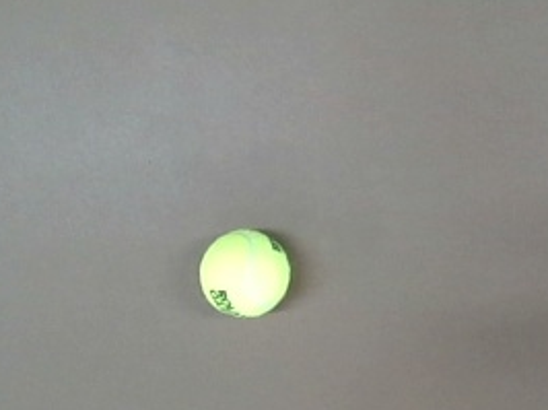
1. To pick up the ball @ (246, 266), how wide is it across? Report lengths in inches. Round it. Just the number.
3
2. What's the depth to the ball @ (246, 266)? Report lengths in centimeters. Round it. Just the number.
60
